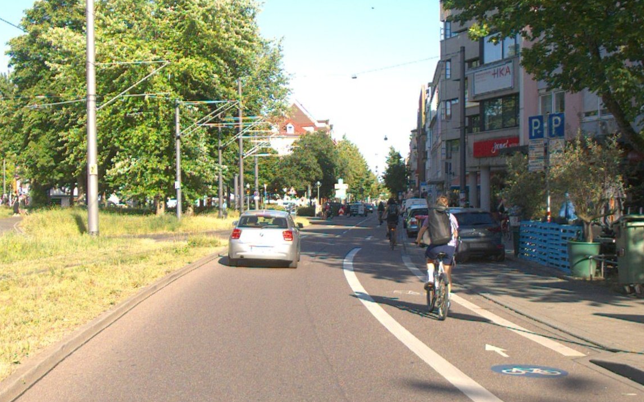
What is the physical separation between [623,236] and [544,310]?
2.90m

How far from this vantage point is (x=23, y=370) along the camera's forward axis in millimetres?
7638

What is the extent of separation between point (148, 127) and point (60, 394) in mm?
47783

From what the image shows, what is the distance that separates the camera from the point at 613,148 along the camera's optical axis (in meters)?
19.1

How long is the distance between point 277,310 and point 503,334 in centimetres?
354

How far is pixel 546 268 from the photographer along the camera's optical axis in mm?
21872

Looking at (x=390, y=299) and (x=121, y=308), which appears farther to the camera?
(x=390, y=299)

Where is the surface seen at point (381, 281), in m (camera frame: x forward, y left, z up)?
(19.95, -1.28, -1.66)

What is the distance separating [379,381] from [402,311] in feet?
19.5

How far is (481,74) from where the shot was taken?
57.2 meters

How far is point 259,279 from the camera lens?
19.6m

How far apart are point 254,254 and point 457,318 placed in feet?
30.4

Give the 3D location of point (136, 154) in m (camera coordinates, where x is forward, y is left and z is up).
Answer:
(55.32, 11.38, 2.73)

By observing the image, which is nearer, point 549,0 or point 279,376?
point 279,376

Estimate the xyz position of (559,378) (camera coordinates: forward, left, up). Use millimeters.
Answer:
(8812, -2234, -1597)

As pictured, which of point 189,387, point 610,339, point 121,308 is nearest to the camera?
point 189,387

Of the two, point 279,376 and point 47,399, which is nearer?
point 47,399

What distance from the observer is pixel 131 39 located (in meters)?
52.7

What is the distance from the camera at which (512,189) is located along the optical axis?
2687cm

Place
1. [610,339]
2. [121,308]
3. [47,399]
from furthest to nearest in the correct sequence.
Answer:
[121,308] → [610,339] → [47,399]

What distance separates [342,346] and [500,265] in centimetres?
1400

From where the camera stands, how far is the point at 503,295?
1693 cm

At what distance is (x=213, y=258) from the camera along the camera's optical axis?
2548cm
